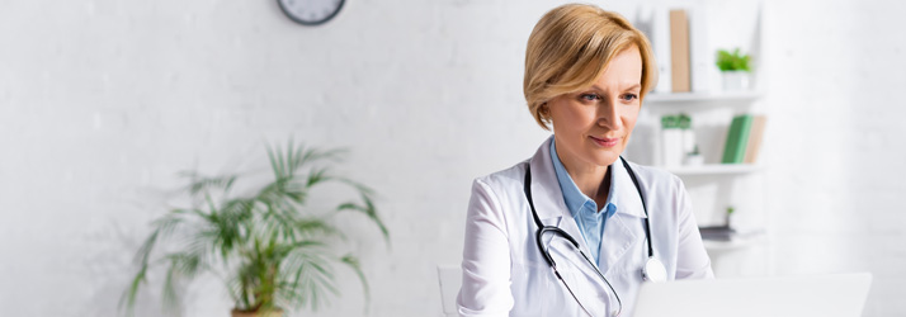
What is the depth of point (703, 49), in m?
2.303
